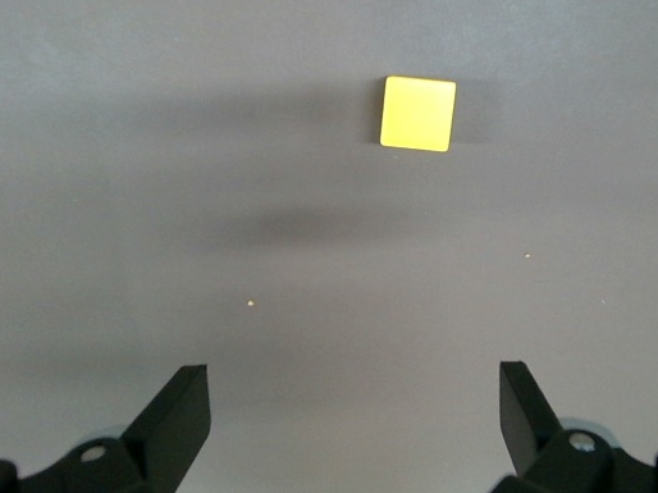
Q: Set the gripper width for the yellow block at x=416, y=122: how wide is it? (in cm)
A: I'd put it at 4.8 cm.
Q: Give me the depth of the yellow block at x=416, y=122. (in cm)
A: Looks like 35.4 cm.
